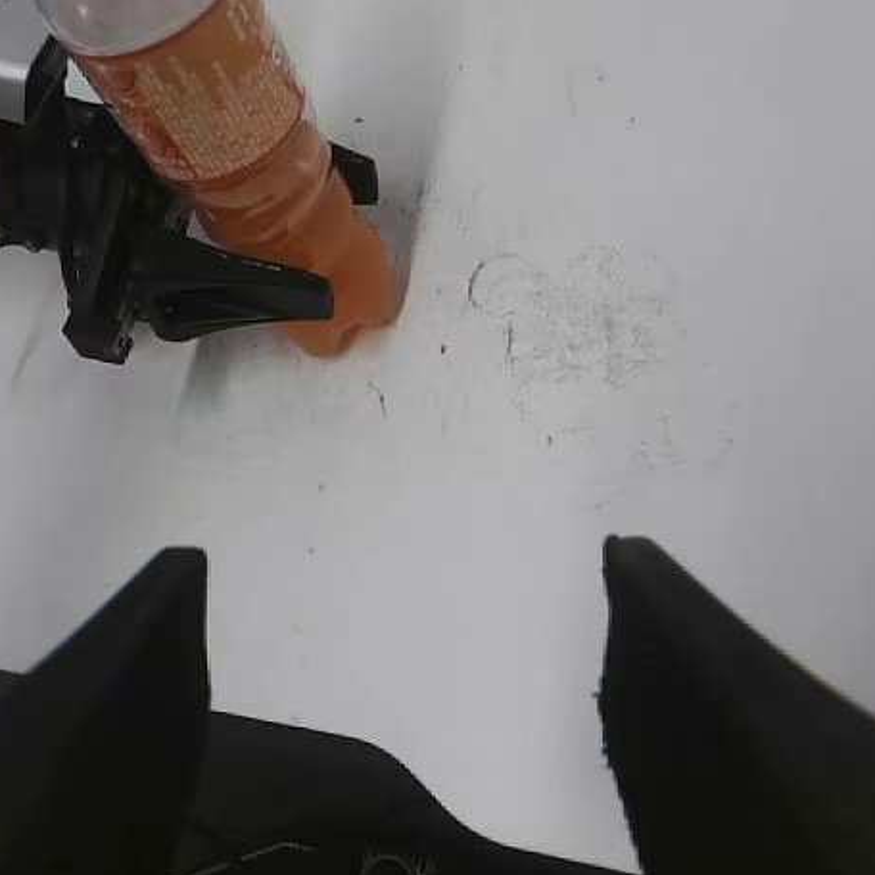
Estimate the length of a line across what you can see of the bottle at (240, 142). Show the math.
True size: about 5.0 cm
Edge pixels: (176, 185), (307, 97)
Size in pixels = sqrt((307 - 176)^2 + (185 - 97)^2) = 158 px
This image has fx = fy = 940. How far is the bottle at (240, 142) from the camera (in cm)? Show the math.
Depth = focal length * true size / size in pixels = 940 * 5.0 / 158 = 29.7 cm
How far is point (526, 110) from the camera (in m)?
0.431
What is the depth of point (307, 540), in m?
0.382
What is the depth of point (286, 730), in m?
0.357
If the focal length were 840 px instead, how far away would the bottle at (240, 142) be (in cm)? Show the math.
Depth = focal length * true size / size in pixels = 840 * 5.0 / 158 = 26.6 cm
